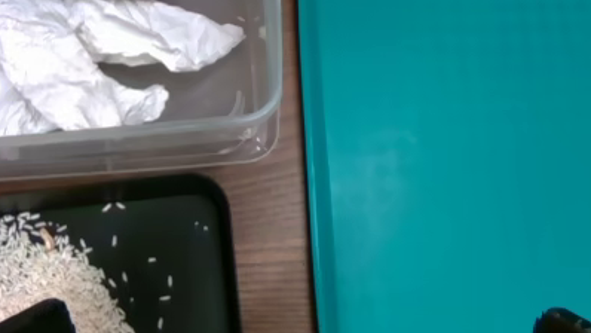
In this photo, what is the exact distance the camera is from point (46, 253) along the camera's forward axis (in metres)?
0.318

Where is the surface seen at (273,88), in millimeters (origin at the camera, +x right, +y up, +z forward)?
(-11, 40, 247)

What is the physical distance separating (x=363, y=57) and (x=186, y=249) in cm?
18.7

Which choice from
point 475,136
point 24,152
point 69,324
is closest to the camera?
point 69,324

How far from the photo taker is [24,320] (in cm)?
8.2

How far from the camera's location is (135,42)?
0.984ft

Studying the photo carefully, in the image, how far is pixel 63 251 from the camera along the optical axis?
319mm

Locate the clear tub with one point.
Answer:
[253,36]

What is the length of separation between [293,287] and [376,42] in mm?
189

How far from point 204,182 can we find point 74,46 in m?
0.116

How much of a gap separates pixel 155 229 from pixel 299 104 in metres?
0.132

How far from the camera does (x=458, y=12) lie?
0.371 metres

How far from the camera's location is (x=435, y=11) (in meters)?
0.370

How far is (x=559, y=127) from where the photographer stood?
363mm

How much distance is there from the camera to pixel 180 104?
33.7 centimetres

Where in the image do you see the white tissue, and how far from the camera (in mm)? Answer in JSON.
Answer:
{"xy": [67, 57], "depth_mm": 290}

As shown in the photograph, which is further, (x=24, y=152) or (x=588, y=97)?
(x=588, y=97)

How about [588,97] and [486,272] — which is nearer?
[486,272]

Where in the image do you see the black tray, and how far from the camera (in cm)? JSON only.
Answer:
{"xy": [186, 257], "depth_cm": 32.5}

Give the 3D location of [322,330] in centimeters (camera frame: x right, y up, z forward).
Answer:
(1.8, -10.7, 31.7)
